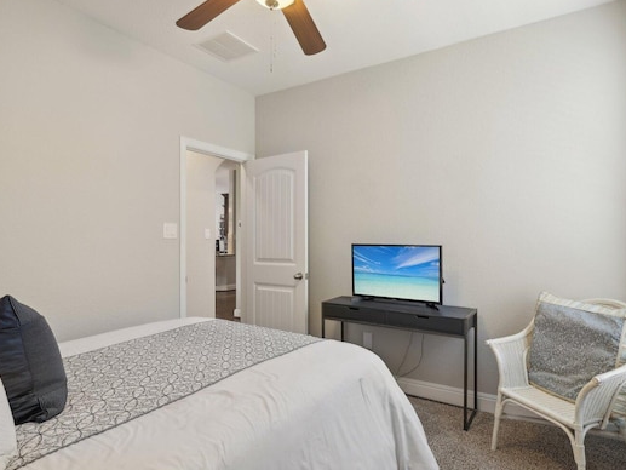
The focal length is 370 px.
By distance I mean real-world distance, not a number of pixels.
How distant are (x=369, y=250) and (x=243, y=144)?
5.65 feet

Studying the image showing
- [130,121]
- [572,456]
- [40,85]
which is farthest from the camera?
[130,121]

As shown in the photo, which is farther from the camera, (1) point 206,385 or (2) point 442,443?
(2) point 442,443

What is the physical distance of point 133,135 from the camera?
9.24ft

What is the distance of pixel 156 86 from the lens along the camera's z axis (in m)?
2.98

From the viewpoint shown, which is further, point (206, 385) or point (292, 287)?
point (292, 287)

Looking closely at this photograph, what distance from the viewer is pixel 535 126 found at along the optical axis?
248 cm

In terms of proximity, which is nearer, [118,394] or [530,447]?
[118,394]

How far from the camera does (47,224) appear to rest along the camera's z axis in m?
2.35

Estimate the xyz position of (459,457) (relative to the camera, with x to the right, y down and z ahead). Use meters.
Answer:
(0.84, 1.27, 2.03)

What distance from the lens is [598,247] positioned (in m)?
2.27

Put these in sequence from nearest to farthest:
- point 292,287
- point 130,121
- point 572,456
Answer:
1. point 572,456
2. point 130,121
3. point 292,287

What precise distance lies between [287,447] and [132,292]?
80.7 inches

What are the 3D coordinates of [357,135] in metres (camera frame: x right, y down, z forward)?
(0.40, -0.87, 3.24)

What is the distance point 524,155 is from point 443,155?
56 cm

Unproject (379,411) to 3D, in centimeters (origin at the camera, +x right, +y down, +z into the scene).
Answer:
(29, 76, 156)

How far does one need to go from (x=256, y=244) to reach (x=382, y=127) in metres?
1.60

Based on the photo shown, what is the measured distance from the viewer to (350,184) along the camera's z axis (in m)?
3.28

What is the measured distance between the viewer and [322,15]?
8.03 ft

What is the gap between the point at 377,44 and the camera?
2.81 m

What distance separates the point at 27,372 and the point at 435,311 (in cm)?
222

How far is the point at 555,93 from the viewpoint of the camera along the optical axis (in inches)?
95.4

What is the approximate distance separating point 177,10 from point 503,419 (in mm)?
3483
